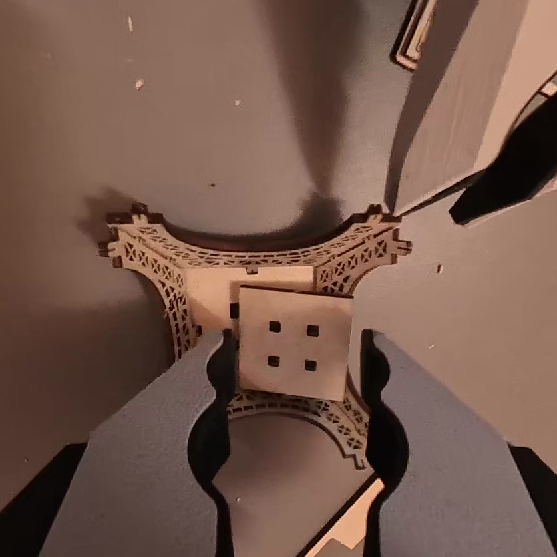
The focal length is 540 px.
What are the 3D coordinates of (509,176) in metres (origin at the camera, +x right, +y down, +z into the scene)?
(0.051, -0.021, 0.124)

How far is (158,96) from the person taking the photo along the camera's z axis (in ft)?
0.490

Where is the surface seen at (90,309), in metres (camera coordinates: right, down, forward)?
(-0.053, 0.011, 0.157)

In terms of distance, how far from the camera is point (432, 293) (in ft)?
0.557

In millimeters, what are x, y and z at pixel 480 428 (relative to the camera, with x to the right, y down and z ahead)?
(37, 28, 92)

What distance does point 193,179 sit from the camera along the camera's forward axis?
0.154 metres

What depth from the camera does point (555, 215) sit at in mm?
170

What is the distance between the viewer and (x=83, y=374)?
6.30 inches

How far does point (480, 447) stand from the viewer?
0.087 meters

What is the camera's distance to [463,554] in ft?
0.218

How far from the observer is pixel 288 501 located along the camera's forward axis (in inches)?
7.02

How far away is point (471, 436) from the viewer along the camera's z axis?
9.0 cm
